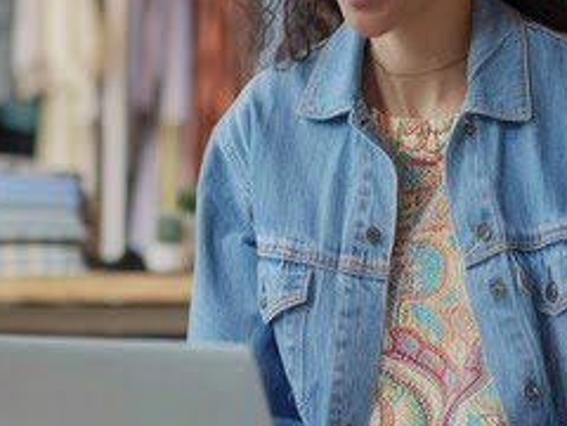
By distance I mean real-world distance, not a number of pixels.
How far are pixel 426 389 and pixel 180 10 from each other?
199 inches

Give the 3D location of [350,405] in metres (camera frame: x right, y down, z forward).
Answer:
(0.05, 0.15, 1.97)

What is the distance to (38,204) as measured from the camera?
4.54 metres

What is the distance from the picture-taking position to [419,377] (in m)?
1.97

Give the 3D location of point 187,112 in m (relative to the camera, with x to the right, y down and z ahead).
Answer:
(-0.27, -0.28, 6.98)

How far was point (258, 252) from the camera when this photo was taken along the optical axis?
2.06 m

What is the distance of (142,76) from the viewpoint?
703 centimetres

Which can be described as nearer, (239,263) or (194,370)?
(194,370)

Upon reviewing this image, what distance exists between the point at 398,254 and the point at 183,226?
2682 mm

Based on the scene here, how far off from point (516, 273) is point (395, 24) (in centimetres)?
21

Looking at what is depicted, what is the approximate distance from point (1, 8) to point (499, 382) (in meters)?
5.23

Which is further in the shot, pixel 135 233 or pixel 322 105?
pixel 135 233

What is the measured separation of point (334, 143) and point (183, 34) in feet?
16.3

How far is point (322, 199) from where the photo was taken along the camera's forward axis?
79.8 inches

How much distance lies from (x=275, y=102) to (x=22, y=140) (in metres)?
5.16

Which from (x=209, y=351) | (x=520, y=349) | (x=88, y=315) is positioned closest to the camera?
(x=209, y=351)

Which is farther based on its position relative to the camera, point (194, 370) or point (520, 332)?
point (520, 332)

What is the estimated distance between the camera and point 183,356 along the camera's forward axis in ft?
4.76

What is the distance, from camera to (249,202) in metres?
2.09

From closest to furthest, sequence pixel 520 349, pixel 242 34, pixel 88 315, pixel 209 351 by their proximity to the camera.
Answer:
pixel 209 351 < pixel 520 349 < pixel 88 315 < pixel 242 34

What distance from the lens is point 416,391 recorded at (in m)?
1.97

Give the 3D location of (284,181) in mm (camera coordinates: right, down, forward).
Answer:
(1, -26, 2057)

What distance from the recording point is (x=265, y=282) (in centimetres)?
205
